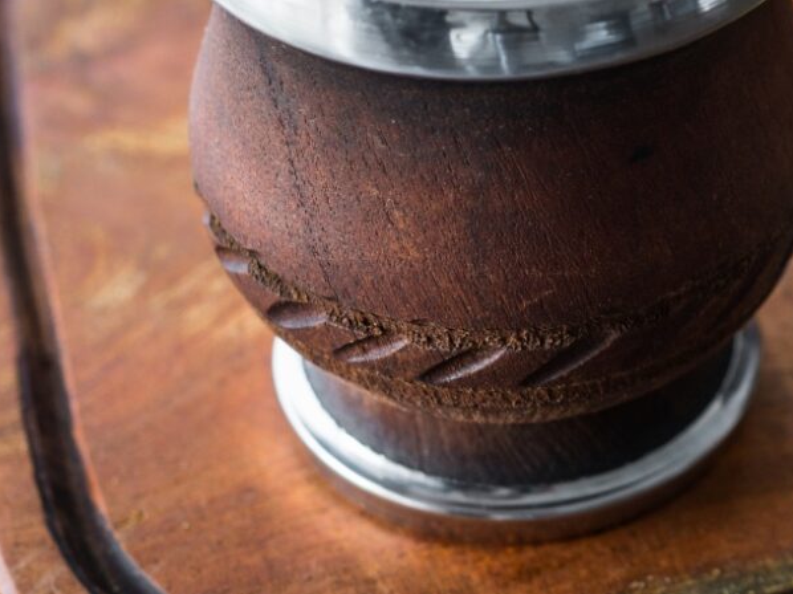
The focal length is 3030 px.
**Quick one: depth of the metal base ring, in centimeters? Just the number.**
41.4

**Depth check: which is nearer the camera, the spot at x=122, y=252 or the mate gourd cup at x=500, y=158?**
mate gourd cup at x=500, y=158

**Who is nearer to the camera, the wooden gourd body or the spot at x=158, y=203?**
wooden gourd body

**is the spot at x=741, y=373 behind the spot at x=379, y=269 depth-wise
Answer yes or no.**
Yes.

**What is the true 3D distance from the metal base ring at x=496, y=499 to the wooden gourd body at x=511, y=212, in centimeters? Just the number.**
5.9

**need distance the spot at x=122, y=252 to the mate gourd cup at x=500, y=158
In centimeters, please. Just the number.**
11.0

